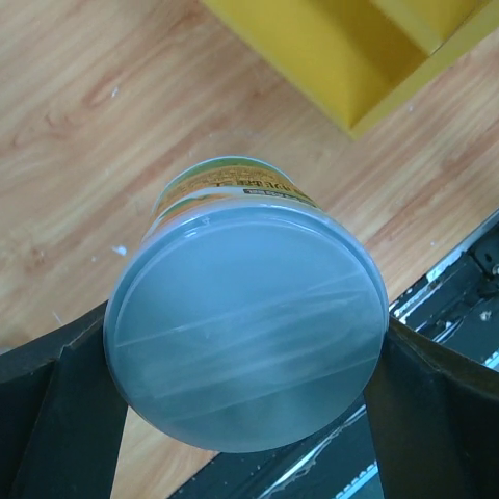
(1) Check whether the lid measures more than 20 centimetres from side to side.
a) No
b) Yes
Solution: a
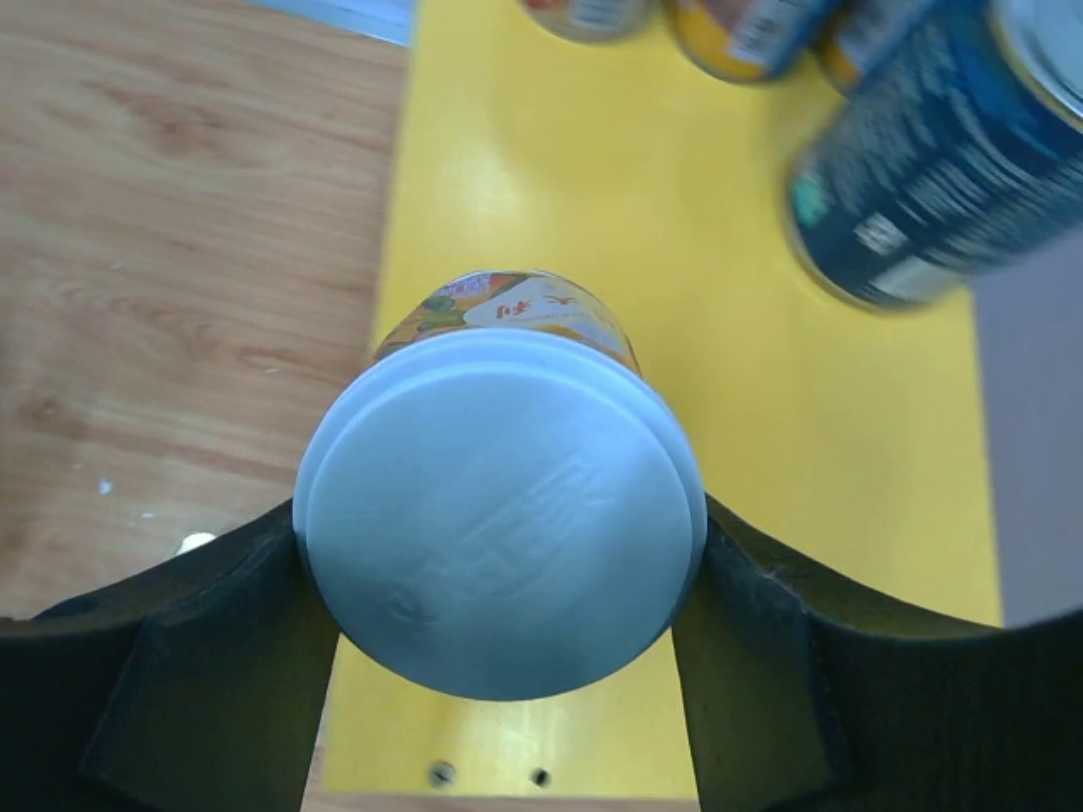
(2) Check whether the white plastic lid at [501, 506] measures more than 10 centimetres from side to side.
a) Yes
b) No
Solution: b
